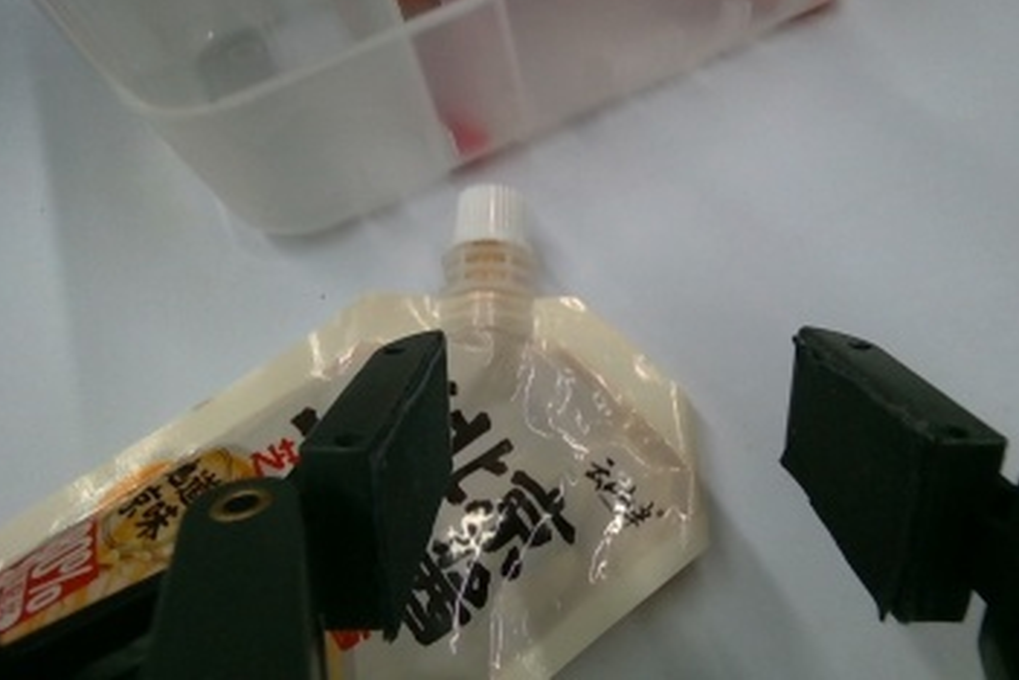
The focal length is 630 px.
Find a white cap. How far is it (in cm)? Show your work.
Location: (489, 204)
Edge pixels: (459, 212), (522, 217)
Size in pixels = √((522 - 459)² + (217 - 212)²) = 63 px
Real size ≈ 1.5 cm
Depth = focal length · real size / size in pixels = 630 · 1.5 / 63 = 15.0 cm
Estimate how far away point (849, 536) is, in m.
0.082
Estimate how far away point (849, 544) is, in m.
0.082
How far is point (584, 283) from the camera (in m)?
0.159
